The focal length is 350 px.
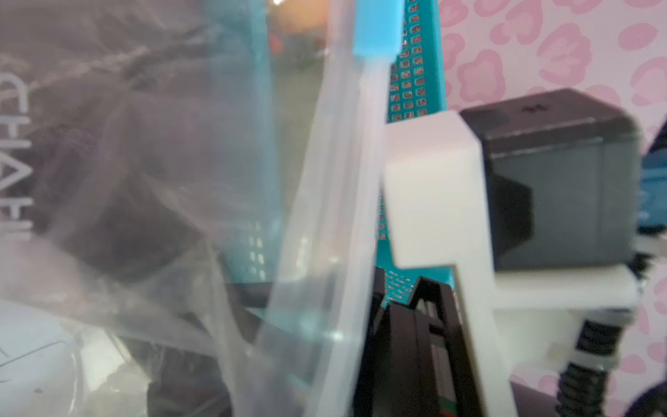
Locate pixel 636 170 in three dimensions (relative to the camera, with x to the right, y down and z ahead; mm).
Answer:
(53, -7, 75)

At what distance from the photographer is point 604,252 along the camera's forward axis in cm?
8.0

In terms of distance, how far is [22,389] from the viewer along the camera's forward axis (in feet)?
0.599

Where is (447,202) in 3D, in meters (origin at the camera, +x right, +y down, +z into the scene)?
(0.022, -0.001, 0.078)

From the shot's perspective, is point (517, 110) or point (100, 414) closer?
point (517, 110)

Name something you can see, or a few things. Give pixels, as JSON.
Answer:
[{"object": "zipper", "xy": [341, 209]}]

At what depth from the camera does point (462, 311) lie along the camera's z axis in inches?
3.49

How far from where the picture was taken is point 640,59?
1.906 feet

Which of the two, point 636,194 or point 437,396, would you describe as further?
point 437,396

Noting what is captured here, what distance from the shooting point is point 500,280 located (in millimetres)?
85

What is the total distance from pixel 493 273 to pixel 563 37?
67.2 centimetres

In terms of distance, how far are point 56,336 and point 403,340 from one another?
214 mm

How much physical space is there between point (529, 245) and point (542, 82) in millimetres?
672

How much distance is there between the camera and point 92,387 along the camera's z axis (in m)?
0.214

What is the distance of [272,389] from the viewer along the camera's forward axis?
8.2 cm

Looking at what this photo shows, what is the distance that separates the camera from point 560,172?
0.074 meters

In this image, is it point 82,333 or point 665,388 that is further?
point 82,333

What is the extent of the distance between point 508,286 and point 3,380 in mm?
257
